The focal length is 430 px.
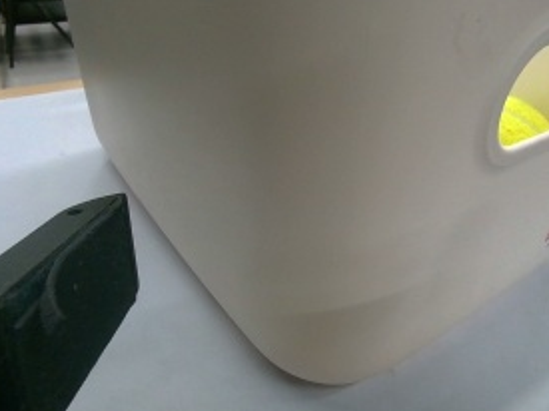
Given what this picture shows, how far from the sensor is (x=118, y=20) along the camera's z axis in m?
0.166

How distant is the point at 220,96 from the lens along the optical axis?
11.1 cm

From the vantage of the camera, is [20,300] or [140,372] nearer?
[20,300]

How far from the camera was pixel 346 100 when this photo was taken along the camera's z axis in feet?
0.299

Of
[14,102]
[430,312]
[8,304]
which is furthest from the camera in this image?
[14,102]

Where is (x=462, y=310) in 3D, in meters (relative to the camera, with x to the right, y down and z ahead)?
(0.078, 0.043, 0.174)

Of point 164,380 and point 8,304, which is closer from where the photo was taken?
point 8,304

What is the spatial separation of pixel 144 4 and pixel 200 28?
41 millimetres

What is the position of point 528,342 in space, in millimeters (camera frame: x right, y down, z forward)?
(105, 57, 172)

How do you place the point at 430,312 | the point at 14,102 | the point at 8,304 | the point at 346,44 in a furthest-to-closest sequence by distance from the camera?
the point at 14,102 > the point at 430,312 > the point at 346,44 > the point at 8,304

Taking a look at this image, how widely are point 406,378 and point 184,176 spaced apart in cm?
11.3

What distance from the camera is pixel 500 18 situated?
0.093 meters

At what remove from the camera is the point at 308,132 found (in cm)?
9.7

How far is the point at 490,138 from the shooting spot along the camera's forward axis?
11.6 cm

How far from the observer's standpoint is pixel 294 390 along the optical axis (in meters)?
0.162

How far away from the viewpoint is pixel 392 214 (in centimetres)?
11.2

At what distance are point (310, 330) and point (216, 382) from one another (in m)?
0.052

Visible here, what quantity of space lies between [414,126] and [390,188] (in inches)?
0.66

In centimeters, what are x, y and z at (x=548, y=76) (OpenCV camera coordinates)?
(13.0, -6.1, 19.6)

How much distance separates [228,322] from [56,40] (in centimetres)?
350.7

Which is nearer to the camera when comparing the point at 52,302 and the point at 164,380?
the point at 52,302

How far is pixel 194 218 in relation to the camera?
166 millimetres
